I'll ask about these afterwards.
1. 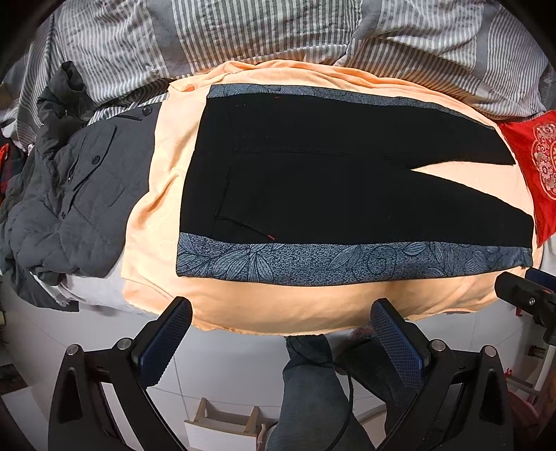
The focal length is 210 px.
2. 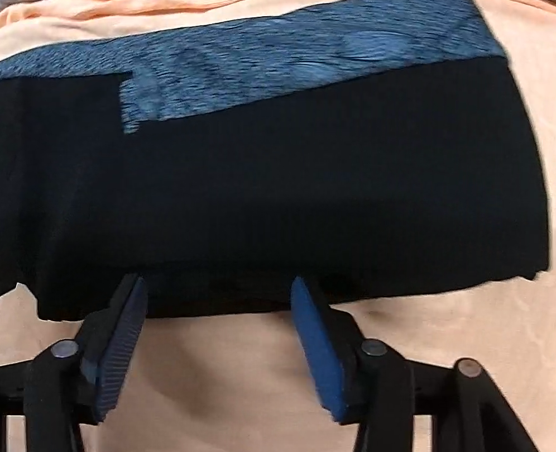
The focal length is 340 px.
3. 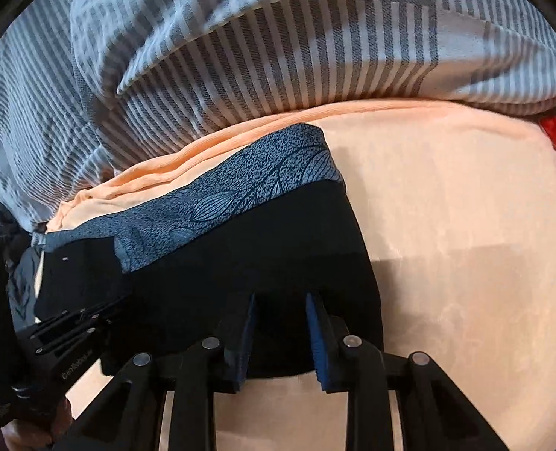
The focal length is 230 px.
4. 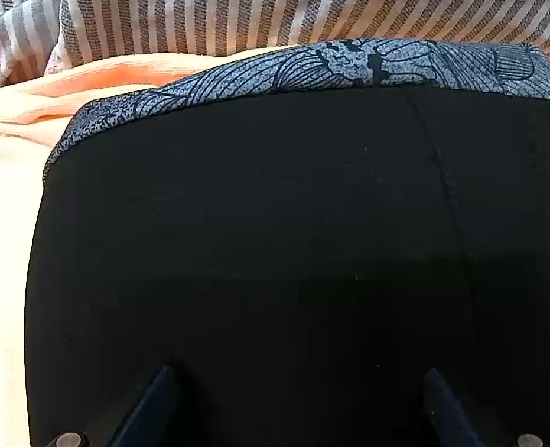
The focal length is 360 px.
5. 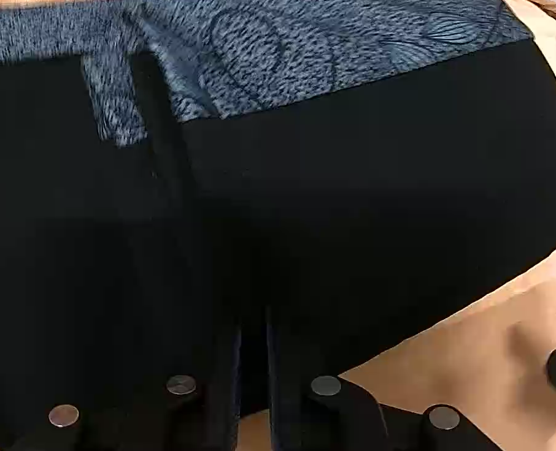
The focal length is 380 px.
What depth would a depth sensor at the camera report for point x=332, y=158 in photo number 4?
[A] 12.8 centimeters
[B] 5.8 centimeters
[A] 12.8 centimeters
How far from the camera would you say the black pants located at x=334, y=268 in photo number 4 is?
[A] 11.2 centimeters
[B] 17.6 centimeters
[A] 11.2 centimeters
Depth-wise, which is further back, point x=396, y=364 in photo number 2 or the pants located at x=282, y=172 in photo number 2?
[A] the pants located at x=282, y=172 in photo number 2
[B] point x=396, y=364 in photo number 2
[A] the pants located at x=282, y=172 in photo number 2
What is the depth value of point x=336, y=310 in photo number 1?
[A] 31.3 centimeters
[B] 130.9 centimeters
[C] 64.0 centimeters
[A] 31.3 centimeters
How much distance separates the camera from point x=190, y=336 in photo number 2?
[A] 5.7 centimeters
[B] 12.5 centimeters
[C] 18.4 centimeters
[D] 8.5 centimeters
[C] 18.4 centimeters
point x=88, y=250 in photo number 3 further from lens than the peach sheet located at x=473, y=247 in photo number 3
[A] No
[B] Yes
[B] Yes
